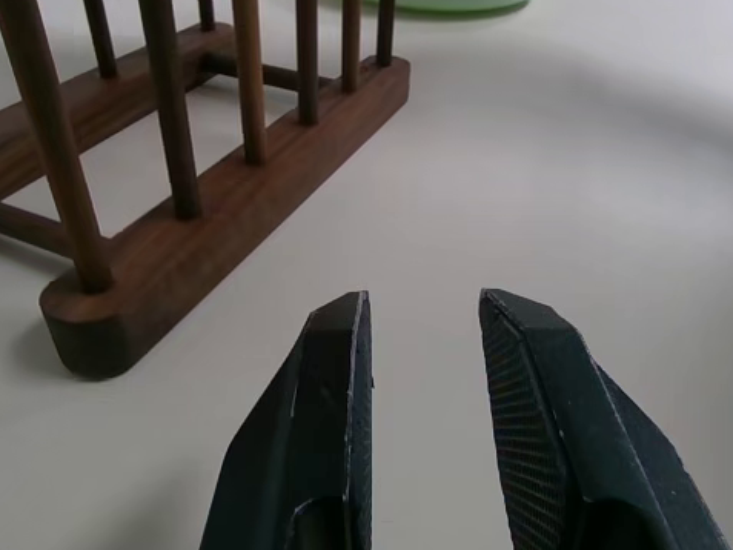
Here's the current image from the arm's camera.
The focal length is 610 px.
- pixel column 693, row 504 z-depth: 6.1 centimetres
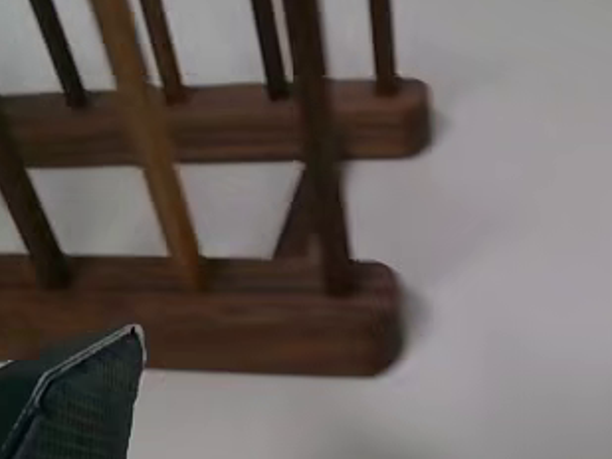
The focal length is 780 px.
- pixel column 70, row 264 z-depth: 21.5 centimetres
